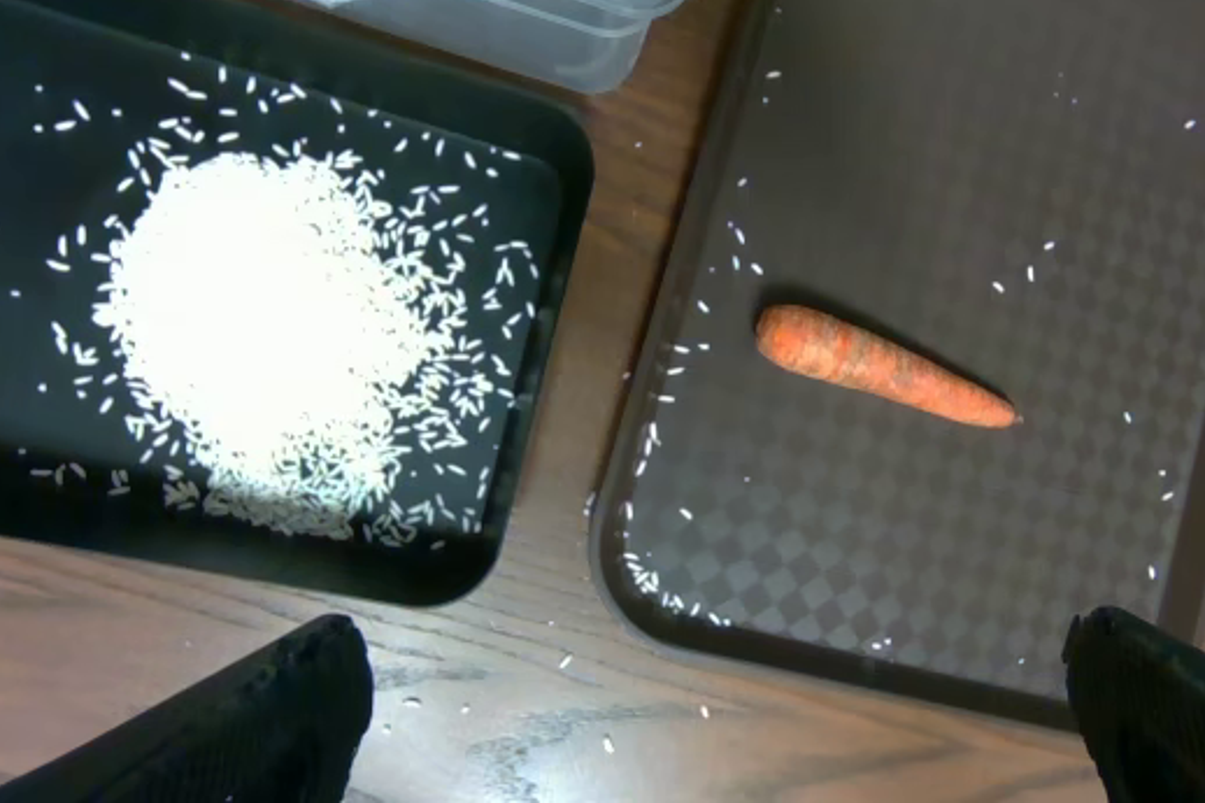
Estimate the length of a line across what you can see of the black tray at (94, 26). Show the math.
True size ~ 20.3 cm
Opposite edges: (193, 565), (289, 20)
Apparent size = sqrt((289 - 193)**2 + (565 - 20)**2) = 553 px
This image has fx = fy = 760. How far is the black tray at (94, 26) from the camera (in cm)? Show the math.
Depth = focal length * true size / apparent size = 760 * 20.3 / 553 = 27.9 cm
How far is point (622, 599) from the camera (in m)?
0.313
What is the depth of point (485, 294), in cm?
30.5
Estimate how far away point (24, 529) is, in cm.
26.2
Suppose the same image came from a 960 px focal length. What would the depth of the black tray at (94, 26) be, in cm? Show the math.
Depth = focal length * true size / apparent size = 960 * 20.3 / 553 = 35.2 cm
